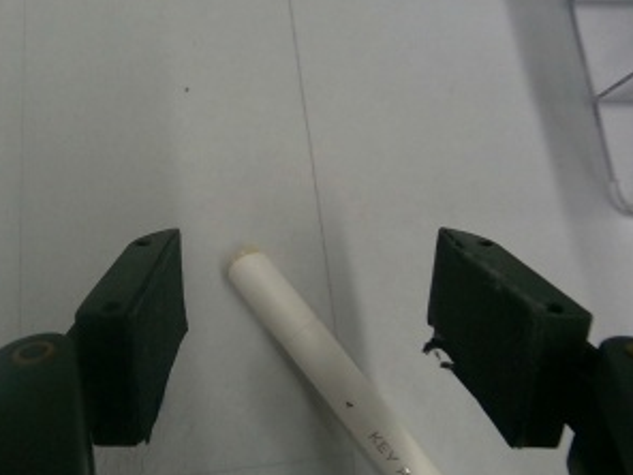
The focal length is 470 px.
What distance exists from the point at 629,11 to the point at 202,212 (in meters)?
0.18

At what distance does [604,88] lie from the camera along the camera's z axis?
180 millimetres

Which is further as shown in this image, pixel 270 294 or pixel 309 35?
pixel 309 35

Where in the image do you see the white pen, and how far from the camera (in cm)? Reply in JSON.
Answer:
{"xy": [317, 351], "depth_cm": 12.9}

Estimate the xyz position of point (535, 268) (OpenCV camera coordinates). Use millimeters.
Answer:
(71, 10, 159)

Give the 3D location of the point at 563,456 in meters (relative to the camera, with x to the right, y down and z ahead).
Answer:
(0.071, 0.064, 0.143)

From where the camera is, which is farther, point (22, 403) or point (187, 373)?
point (187, 373)

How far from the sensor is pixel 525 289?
7.8 centimetres

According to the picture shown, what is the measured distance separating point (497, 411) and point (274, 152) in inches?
3.93

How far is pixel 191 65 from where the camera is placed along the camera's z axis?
0.15 meters

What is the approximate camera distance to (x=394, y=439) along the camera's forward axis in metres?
0.13

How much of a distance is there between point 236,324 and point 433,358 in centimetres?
6.1

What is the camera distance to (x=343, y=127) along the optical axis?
15.8cm

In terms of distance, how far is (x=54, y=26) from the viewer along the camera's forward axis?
0.15 metres

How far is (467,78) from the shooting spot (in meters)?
0.17

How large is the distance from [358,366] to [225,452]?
1.79 inches

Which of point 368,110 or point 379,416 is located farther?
point 368,110

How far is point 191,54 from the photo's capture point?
15.4 centimetres
